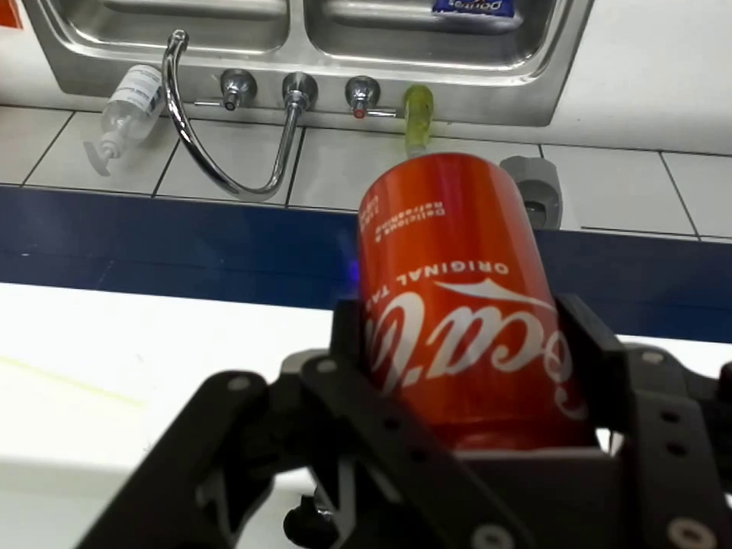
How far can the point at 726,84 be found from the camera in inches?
34.22

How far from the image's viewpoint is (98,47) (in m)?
0.881

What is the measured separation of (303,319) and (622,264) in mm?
179

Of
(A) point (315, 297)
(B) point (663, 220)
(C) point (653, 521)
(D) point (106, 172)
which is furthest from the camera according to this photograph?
(B) point (663, 220)

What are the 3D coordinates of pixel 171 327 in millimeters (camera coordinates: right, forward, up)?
(-106, 301, -29)

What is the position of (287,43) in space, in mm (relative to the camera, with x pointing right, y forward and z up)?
(-122, 857, 358)

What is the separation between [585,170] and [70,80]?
0.871 meters

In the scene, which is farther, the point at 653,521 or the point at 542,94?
the point at 542,94

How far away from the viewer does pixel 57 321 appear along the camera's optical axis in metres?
0.304

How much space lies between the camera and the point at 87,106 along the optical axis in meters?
0.961

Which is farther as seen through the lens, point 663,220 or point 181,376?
point 663,220

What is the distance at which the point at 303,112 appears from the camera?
91.3cm

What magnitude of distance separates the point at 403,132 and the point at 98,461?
2.313ft

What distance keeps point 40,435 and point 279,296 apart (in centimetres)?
26.5

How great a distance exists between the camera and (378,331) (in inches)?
5.86

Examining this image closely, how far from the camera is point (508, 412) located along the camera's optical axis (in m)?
0.125

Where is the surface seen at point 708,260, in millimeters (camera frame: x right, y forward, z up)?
(192, 317, 8)

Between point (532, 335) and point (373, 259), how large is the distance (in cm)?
5.1

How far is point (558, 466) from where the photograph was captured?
0.094 metres

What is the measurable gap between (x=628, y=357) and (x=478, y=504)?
0.204 feet

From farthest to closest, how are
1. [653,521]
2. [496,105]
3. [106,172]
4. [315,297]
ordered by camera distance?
[496,105] → [106,172] → [315,297] → [653,521]

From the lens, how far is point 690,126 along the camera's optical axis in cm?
93.0
